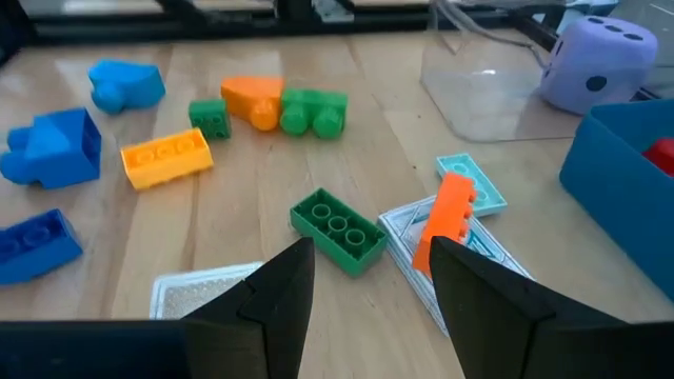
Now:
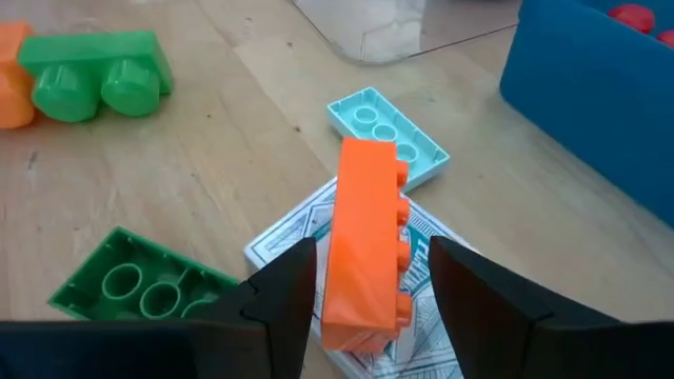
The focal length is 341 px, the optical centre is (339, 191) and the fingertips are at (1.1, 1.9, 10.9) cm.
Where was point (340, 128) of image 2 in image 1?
[442, 173]
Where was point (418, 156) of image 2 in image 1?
[487, 198]
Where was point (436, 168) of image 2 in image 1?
[497, 208]
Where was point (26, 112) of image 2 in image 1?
[274, 123]
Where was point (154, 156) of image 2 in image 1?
[331, 162]
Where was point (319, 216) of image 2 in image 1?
[421, 211]
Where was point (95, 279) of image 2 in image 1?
[308, 207]
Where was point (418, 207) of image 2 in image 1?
[479, 222]
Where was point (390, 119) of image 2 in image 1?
[475, 175]
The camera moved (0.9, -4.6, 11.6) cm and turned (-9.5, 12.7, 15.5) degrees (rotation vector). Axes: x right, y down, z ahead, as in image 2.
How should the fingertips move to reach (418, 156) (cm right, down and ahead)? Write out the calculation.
In image 1: (487, 198)
Lens distortion: small
With the camera's turn undone = (487, 198) rotated by (9.5, -12.7, -15.5) degrees = (396, 115)
Shift in y = 115 − 156 = -41 px
Pixels from centre = 115 − 191 = -76 px
Depth = (focal length × move down − pixels from centre × move ahead) ÷ shift = (341 × (-4.6) − (-76) × 11.6) ÷ (-41) = (-1568.6 − (-881.6)) ÷ (-41) = -687 ÷ (-41) = 16.8 cm
Right of the camera = (x − centre x) × depth ÷ focal length = (418 − 339) × 16.8 ÷ 341 = 3.9 cm
Down from the camera = (y − centre y) × depth ÷ focal length = (156 − 191) × 16.8 ÷ 341 = -1.7 cm
From the fingertips = (right, down, depth) − fingertips = (3.9, -1.7, 16.8) − (1.1, 1.9, 10.9) = (2.8, -3.6, 5.9) cm
Between the fingers? no
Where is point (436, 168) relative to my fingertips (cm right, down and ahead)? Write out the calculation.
In image 1: (497, 208)
Lens distortion: small
With the camera's turn undone = (497, 208) rotated by (9.5, -12.7, -15.5) degrees = (406, 122)
Shift in y = 122 − 168 = -46 px
Pixels from centre = 122 − 191 = -69 px
Depth = (focal length × move down − pixels from centre × move ahead) ÷ shift = (341 × (-4.6) − (-69) × 11.6) ÷ (-46) = (-1568.6 − (-800.4)) ÷ (-46) = -768.2 ÷ (-46) = 16.7 cm
Right of the camera = (x − centre x) × depth ÷ focal length = (436 − 339) × 16.7 ÷ 341 = 4.8 cm
Down from the camera = (y − centre y) × depth ÷ focal length = (168 − 191) × 16.7 ÷ 341 = -1.1 cm
From the fingertips = (right, down, depth) − fingertips = (4.8, -1.1, 16.7) − (1.1, 1.9, 10.9) = (3.7, -3.0, 5.8) cm
Between the fingers? no
